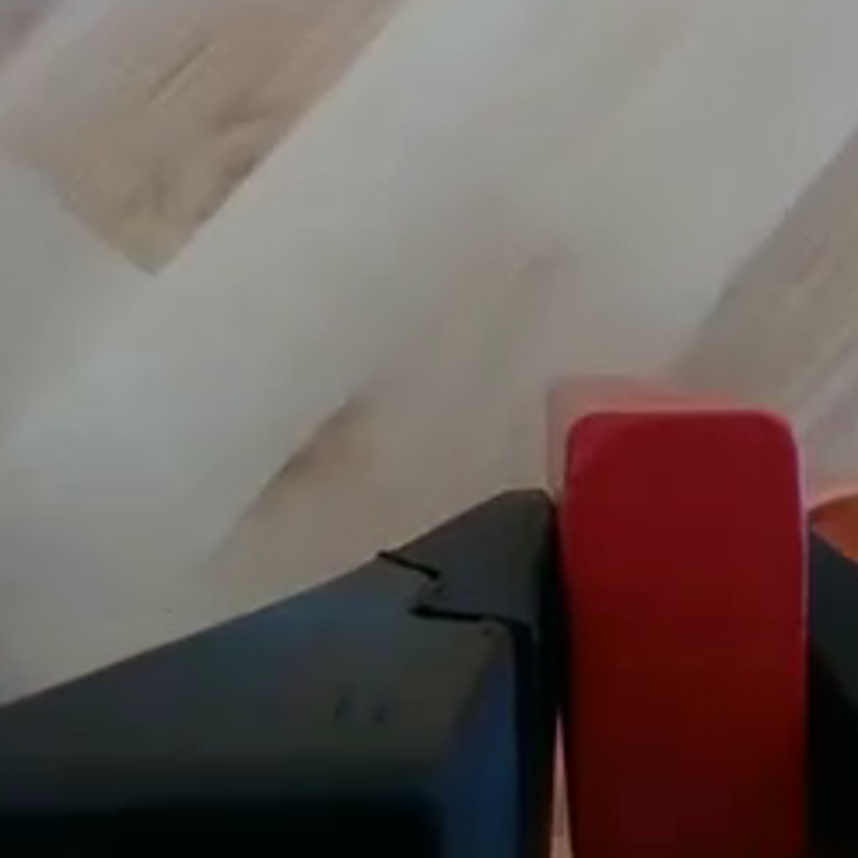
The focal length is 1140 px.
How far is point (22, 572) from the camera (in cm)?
22.5
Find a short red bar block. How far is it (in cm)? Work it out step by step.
Position in the image: (684, 474)
Endpoints: (569, 647), (804, 641)
Apparent span = sqrt((804 - 569)**2 + (647 - 641)**2) = 235 px
Physical span ~ 1.5 cm
Distance = focal length * physical span / apparent span = 1140 * 1.5 / 235 = 7.3 cm
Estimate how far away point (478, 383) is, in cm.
24.2
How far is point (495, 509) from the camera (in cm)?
9.4
